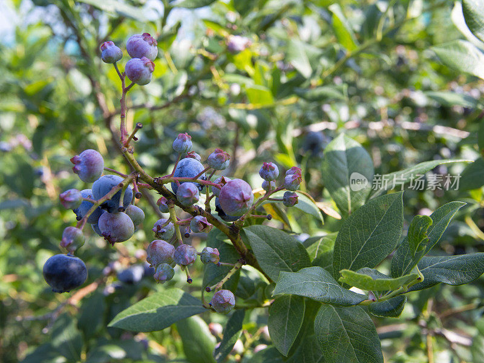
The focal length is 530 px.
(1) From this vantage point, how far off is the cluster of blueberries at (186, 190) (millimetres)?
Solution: Close to 167 mm.
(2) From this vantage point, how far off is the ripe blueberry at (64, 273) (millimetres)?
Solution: Close to 170 mm.
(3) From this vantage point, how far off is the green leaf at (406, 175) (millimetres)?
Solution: Close to 215 mm.
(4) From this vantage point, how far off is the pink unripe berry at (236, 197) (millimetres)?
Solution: Close to 169 mm.
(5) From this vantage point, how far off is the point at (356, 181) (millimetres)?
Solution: Close to 239 mm.
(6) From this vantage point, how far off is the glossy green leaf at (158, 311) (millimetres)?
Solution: Close to 216 mm.
